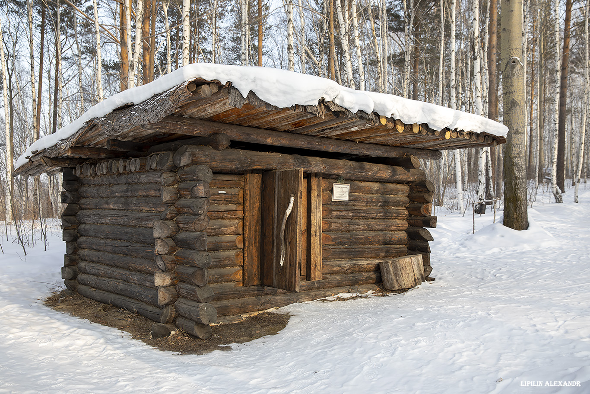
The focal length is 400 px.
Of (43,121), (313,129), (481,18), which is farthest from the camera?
(43,121)

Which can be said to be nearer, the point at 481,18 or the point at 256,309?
the point at 256,309

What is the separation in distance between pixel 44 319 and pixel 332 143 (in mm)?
4817

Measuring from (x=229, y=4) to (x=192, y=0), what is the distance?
8.33 feet

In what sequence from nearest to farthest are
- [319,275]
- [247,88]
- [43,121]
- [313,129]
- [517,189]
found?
1. [247,88]
2. [313,129]
3. [319,275]
4. [517,189]
5. [43,121]

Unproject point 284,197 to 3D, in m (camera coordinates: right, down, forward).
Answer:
(-0.15, 0.00, 5.58)

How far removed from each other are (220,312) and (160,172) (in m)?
2.11

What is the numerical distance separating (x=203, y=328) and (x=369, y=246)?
11.7ft

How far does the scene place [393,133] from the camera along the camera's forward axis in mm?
5836

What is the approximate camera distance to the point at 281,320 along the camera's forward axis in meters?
5.47

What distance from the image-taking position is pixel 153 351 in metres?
4.54

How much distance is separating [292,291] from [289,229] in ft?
2.98

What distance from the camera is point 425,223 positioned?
7.66 metres

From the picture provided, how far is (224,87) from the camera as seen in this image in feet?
12.1

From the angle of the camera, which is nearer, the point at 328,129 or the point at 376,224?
the point at 328,129

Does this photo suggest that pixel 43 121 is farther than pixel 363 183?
Yes

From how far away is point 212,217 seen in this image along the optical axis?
18.4 feet

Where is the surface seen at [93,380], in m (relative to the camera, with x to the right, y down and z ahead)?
(-1.87, 1.70, 3.69)

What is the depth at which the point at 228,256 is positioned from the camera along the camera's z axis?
18.7 ft

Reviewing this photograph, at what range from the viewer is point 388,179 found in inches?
289

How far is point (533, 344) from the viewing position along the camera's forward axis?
3.75 m

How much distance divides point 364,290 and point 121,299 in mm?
4001

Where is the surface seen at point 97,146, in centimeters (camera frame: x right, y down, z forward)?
(-318, -82, 643)
